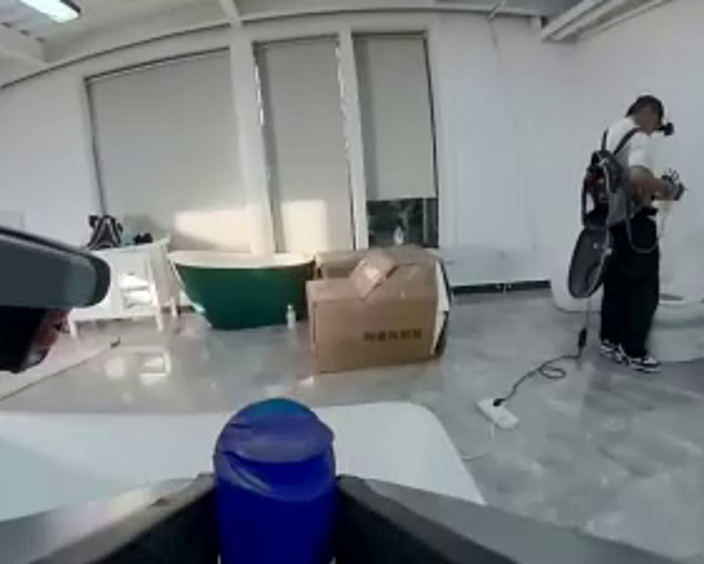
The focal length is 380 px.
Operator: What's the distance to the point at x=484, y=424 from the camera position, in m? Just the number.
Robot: 1.745
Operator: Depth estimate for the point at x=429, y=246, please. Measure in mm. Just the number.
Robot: 3909
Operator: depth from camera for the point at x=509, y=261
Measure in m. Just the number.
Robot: 3.870
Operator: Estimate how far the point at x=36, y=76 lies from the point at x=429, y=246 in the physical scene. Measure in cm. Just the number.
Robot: 451.9
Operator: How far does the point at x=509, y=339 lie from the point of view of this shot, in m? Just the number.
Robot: 2.728
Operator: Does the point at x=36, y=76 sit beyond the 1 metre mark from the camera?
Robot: yes
